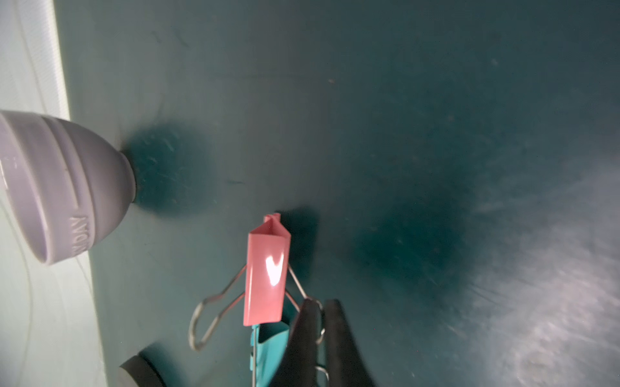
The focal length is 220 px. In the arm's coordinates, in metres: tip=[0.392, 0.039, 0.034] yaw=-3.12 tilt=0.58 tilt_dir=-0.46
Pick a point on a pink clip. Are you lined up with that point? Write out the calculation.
Pink clip: at (267, 277)
Where the gripper would land: (340, 281)
Gap right in the picture: about -0.032 m
Gap up in the picture: about 0.004 m
Picture right, in the arm's axes = (cos(yaw), sin(yaw)) = (cos(-3.12), sin(-3.12)) = (-1.000, -0.022)
Picture up, in the arm's axes = (-sin(yaw), cos(yaw)) = (0.022, -1.000)
Move = gap right * picture right + gap up * picture up = -0.032 * (-1.000, -0.022) + 0.004 * (0.022, -1.000) = (0.032, -0.003) m
Goal = tip + move = (0.392, 0.039) + (0.032, -0.003) = (0.424, 0.036) m
Length of the move = sqrt(0.032^2 + (-0.003)^2) = 0.032 m
Lined up (within 0.02 m)? 0.032 >= 0.02, so no
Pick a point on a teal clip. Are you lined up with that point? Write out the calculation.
Teal clip: at (268, 349)
Where the gripper would land: (340, 281)
Gap right in the picture: about -0.040 m
Gap up in the picture: about -0.048 m
Picture right, in the arm's axes = (cos(yaw), sin(yaw)) = (cos(-3.12), sin(-3.12)) = (-1.000, -0.022)
Picture up, in the arm's axes = (-sin(yaw), cos(yaw)) = (0.022, -1.000)
Move = gap right * picture right + gap up * picture up = -0.040 * (-1.000, -0.022) + (-0.048) * (0.022, -1.000) = (0.039, 0.049) m
Goal = tip + move = (0.392, 0.039) + (0.039, 0.049) = (0.431, 0.088) m
Length of the move = sqrt(0.039^2 + 0.049^2) = 0.063 m
Lined up (within 0.02 m)? 0.063 >= 0.02, so no
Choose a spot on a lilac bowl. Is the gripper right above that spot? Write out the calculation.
Lilac bowl: at (63, 187)
Where the gripper would land: (340, 281)
Gap right in the picture: about -0.198 m
Gap up in the picture: about 0.037 m
Picture right, in the arm's axes = (cos(yaw), sin(yaw)) = (cos(-3.12), sin(-3.12)) = (-1.000, -0.022)
Picture up, in the arm's axes = (-sin(yaw), cos(yaw)) = (0.022, -1.000)
Move = gap right * picture right + gap up * picture up = -0.198 * (-1.000, -0.022) + 0.037 * (0.022, -1.000) = (0.199, -0.033) m
Goal = tip + move = (0.392, 0.039) + (0.199, -0.033) = (0.591, 0.006) m
Length of the move = sqrt(0.199^2 + (-0.033)^2) = 0.202 m
Lined up (within 0.02 m)? 0.202 >= 0.02, so no
